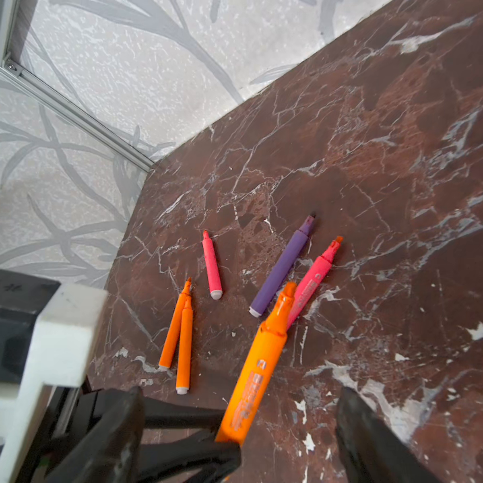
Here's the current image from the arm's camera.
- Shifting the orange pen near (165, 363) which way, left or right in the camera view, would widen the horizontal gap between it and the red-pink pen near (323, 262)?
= left
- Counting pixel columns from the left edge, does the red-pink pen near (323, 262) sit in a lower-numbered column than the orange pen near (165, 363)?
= no
